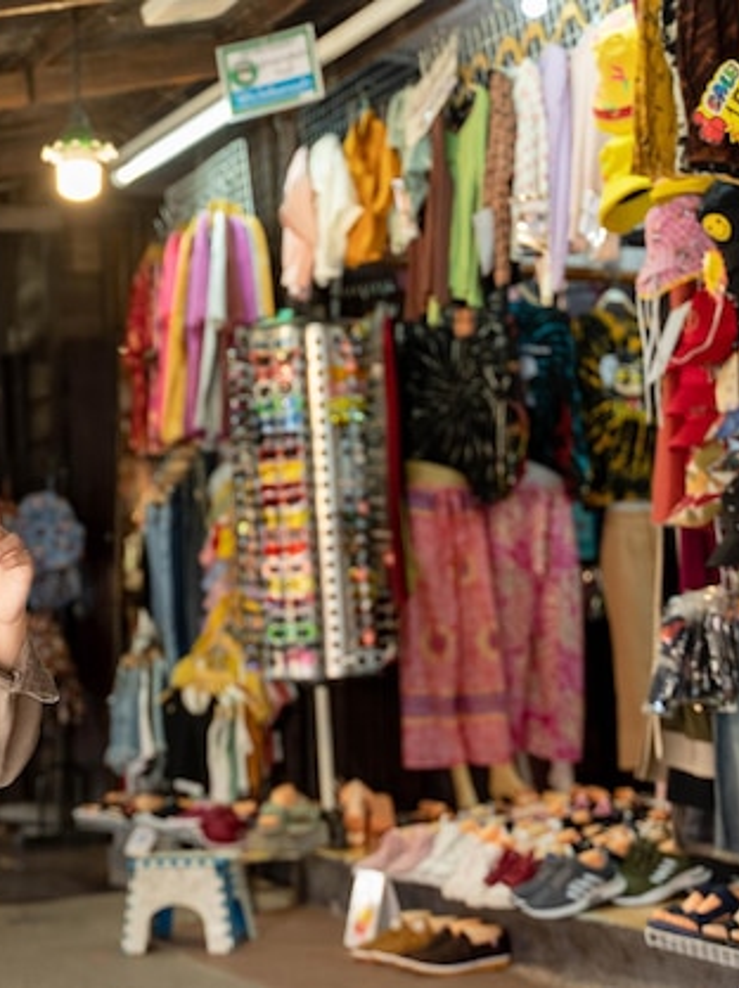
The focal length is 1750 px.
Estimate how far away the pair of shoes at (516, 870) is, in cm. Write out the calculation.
Edge pixels: (514, 848), (488, 886)
Real span ≈ 14.7 cm
Span in pixels = √((514 - 488)² + (886 - 848)²) = 46 px
Distance = focal length × real span / span in pixels = 1750 × 14.7 / 46 = 559.2 cm
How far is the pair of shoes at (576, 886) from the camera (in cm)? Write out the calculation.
Edge pixels: (515, 906), (613, 864)
Real span ≈ 32.7 cm
Span in pixels = √((613 - 515)² + (906 - 864)²) = 107 px
Distance = focal length × real span / span in pixels = 1750 × 32.7 / 107 = 534.8 cm
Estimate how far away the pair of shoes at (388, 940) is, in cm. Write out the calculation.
Edge pixels: (366, 960), (426, 918)
Real span ≈ 23.6 cm
Span in pixels = √((426 - 366)² + (960 - 918)²) = 73 px
Distance = focal length × real span / span in pixels = 1750 × 23.6 / 73 = 565.8 cm
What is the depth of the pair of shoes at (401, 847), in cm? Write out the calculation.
Edge pixels: (354, 867), (437, 824)
Real span ≈ 33.3 cm
Span in pixels = √((437 - 354)² + (867 - 824)²) = 93 px
Distance = focal length × real span / span in pixels = 1750 × 33.3 / 93 = 626.6 cm
